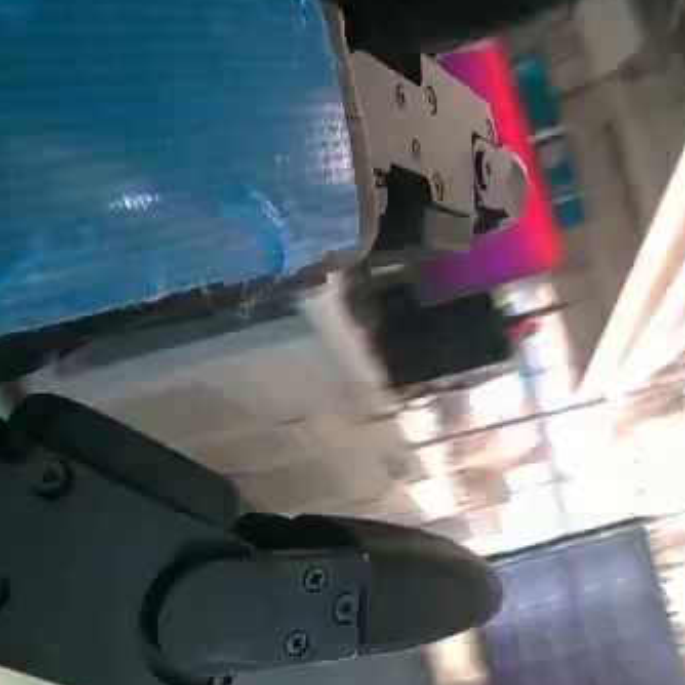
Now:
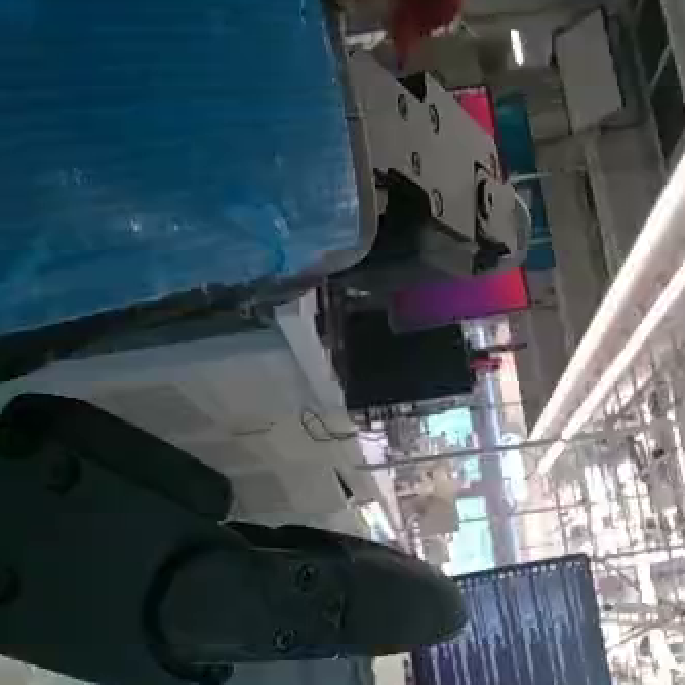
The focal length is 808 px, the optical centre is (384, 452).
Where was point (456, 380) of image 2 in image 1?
[495, 348]
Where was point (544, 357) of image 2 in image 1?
[583, 317]
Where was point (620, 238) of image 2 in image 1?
[652, 186]
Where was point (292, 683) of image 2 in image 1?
[347, 678]
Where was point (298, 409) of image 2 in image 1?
[334, 395]
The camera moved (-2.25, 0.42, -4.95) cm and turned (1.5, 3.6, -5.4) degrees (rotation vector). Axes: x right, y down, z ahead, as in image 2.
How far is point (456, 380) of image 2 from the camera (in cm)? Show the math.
Match in image 1: (495, 348)
Lens distortion: small
With the camera's turn undone = (495, 348) rotated by (-1.5, -3.6, 5.4) degrees = (452, 378)
Shift in x = 452 − 456 = -4 px, too small to triangulate
Estimated depth ≈ 252.7 cm
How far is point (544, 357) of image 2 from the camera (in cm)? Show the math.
Match in image 1: (583, 317)
Lens distortion: small
With the camera's turn undone = (583, 317) rotated by (-1.5, -3.6, 5.4) degrees = (540, 357)
Shift in x = 540 − 544 = -4 px, too small to triangulate
Estimated depth ≈ 544.2 cm
